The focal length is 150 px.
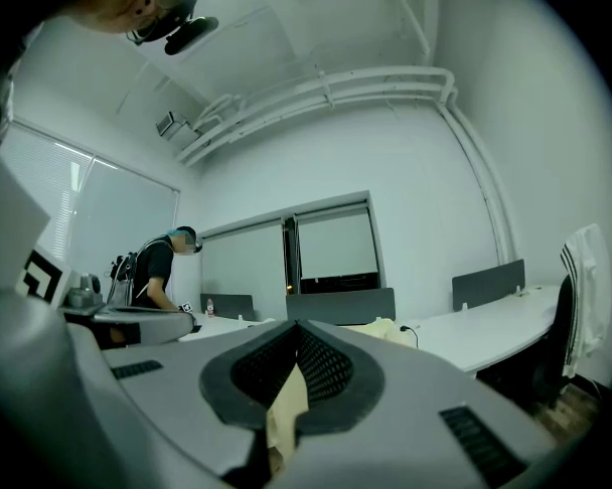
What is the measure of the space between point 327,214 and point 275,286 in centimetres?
83.9

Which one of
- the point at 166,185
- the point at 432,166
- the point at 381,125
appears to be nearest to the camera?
the point at 432,166

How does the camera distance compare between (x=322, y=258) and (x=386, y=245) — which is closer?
(x=386, y=245)

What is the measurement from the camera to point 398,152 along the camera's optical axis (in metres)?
1.10

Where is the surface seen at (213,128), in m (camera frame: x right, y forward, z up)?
(-1.006, 1.273, 1.291)

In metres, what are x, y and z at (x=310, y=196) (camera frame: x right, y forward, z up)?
(0.040, 1.290, 0.417)

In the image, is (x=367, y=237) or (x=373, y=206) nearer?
(x=373, y=206)

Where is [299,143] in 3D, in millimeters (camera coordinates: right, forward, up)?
(-63, 1434, 1069)

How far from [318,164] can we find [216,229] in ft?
4.45

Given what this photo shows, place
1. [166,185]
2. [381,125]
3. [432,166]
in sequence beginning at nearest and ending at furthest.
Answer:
[432,166], [381,125], [166,185]

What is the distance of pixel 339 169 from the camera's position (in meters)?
1.25

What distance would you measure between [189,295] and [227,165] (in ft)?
5.72

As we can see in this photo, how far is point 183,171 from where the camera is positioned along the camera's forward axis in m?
1.65

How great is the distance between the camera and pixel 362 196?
4.049ft

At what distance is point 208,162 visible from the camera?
1.93 metres

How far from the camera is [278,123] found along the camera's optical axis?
159.8cm

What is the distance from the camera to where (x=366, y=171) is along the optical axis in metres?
1.17

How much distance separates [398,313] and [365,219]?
2.620ft

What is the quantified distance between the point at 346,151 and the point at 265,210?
3.115 feet

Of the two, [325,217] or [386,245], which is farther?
[325,217]

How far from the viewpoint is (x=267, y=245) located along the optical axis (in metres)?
1.50

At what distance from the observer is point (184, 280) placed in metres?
1.54

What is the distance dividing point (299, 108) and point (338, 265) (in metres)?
1.58
